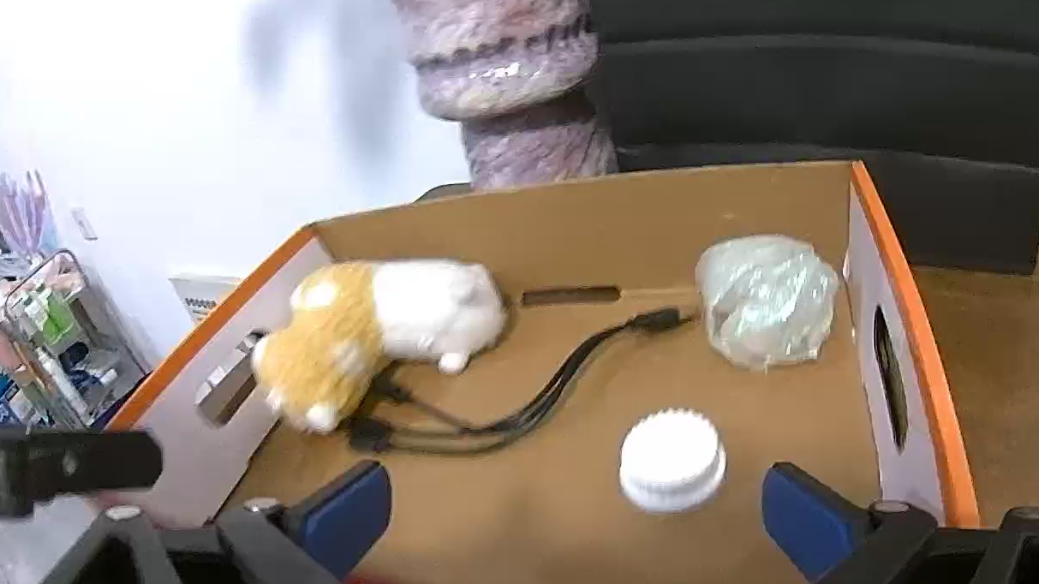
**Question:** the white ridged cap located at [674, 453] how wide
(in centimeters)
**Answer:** About 4.0 cm.

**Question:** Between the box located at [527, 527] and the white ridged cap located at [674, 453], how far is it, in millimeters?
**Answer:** About 64 mm.

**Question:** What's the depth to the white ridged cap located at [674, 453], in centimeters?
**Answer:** About 23.2 cm.

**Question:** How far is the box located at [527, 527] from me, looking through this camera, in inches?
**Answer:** About 9.4 in.

